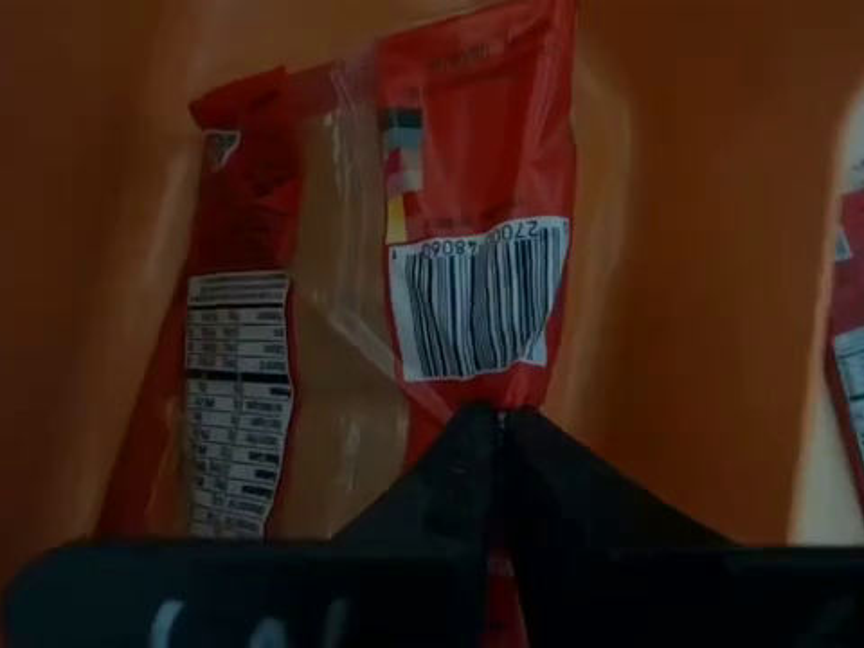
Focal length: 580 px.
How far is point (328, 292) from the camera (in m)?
0.123
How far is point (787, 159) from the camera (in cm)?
14.2
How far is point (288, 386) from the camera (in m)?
0.128
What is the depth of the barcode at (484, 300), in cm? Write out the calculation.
Actual size ~ 3.1 cm
Opposite edges: (395, 316), (558, 287)
Apparent size = sqrt((558 - 395)**2 + (316 - 287)**2) = 166 px
Depth = focal length * actual size / apparent size = 580 * 3.1 / 166 = 10.8 cm
